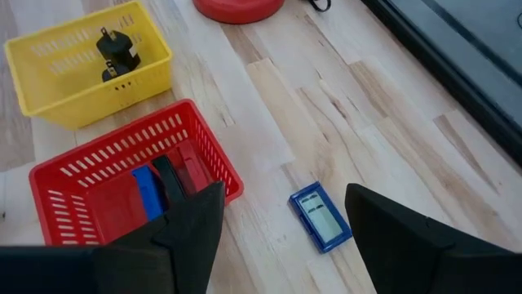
If this photo were flipped upside down, would the black plug at 113,50 appear below the blue rectangle at 320,216?
a. yes
b. no
a
The black plug at 113,50 would vanish from the frame earliest under a pan in which direction, right or left?
a. left
b. right
b
Would packing the black plug at 113,50 away shrink the tally of items left of the gripper in the camera's view?
a. yes
b. no
a
Treated as a south-up map, would the black plug at 113,50 lie to the south of the blue rectangle at 320,216?
a. no
b. yes
b
